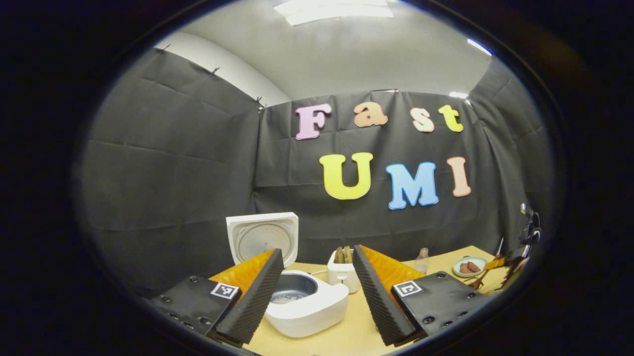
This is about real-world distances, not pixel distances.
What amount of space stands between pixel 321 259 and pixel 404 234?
56.2 cm

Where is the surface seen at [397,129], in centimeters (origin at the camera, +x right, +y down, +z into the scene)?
(55.9, -39.4, 94.8)

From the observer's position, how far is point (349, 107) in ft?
3.623

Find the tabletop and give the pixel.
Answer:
(354, 331)

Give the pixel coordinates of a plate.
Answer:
(469, 266)

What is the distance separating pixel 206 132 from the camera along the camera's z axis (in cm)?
78.5

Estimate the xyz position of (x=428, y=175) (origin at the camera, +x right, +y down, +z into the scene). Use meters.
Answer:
(0.713, -0.032, 0.829)

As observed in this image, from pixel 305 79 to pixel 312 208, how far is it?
278.3 centimetres

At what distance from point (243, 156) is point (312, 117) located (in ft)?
2.156

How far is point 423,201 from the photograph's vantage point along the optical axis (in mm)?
808

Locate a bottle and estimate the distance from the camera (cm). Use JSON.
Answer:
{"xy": [421, 261], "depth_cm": 46.5}

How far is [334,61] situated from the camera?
1.899 m

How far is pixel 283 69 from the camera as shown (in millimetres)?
2141

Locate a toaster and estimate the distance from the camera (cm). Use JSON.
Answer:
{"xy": [343, 274], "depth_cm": 51.3}

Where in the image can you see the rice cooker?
(304, 304)

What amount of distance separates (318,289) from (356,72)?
312.5 centimetres

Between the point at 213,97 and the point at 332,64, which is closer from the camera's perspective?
the point at 213,97

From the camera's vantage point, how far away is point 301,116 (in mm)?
1222

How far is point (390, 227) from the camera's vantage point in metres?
0.840

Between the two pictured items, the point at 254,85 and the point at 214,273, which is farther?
the point at 254,85

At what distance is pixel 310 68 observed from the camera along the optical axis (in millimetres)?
2133

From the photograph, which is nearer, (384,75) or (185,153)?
(185,153)

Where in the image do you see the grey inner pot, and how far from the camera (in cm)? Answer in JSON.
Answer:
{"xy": [293, 288], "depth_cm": 51.0}
